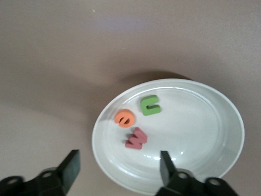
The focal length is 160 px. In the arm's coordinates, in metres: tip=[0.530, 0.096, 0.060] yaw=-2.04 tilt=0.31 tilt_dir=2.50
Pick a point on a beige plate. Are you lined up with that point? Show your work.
Beige plate: pixel (212, 122)
Spot straight below the gripper: (125, 125)
Gap right in the picture: about 0.117 m
Gap up in the picture: about 0.004 m
Picture right, in the arm's axes = (cos(yaw), sin(yaw)) = (cos(-2.04), sin(-2.04)) = (-0.452, -0.892)
Picture up, in the arm's axes = (-sin(yaw), cos(yaw)) = (0.892, -0.452)
Move = gap right * picture right + gap up * picture up = 0.117 * (-0.452, -0.892) + 0.004 * (0.892, -0.452) = (-0.049, -0.106) m
Goal = tip + move = (0.530, 0.096) + (-0.049, -0.106) = (0.481, -0.010) m
Length of the move = sqrt((-0.049)^2 + (-0.106)^2) = 0.117 m
Lined up (within 0.02 m)? 0.117 >= 0.02, so no
